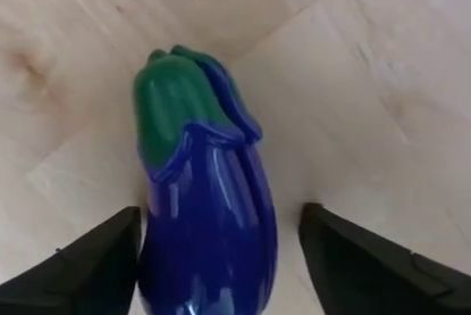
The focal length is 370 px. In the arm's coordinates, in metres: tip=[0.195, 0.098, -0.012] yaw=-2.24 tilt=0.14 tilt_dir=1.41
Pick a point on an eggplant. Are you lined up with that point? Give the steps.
Eggplant: at (207, 264)
Spot straight below the gripper: (219, 218)
Gap right in the image ≈ -0.003 m
Gap up in the image ≈ 0.005 m, after correcting for the viewing angle (in raw pixels, the point is below the landing spot)
Image right, in the arm's axes = (cos(yaw), sin(yaw)) = (cos(-2.24), sin(-2.24)) = (-0.620, -0.784)
Image up, in the arm's axes = (-sin(yaw), cos(yaw)) = (0.784, -0.620)
Move = gap right * image right + gap up * image up = -0.003 * (-0.620, -0.784) + 0.005 * (0.784, -0.620) = (0.006, -0.001) m
New position = tip + move = (0.195, 0.098) + (0.006, -0.001) = (0.201, 0.097) m
Length of the move = sqrt(0.006^2 + (-0.001)^2) = 0.006 m
Lined up (within 0.02 m)? 0.006 < 0.02, so yes
